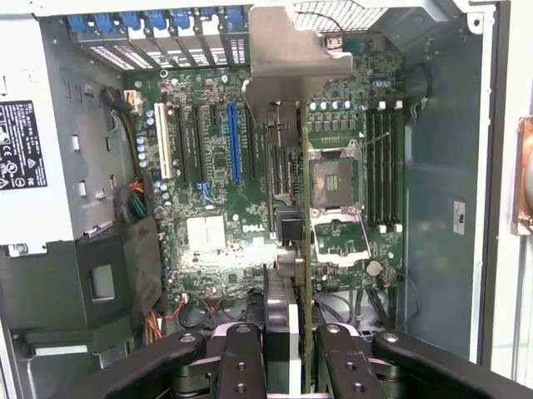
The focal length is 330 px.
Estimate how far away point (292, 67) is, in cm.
9.7
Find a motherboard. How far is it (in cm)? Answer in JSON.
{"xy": [222, 180], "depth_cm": 39.7}
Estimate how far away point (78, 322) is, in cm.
26.5
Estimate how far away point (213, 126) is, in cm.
38.6
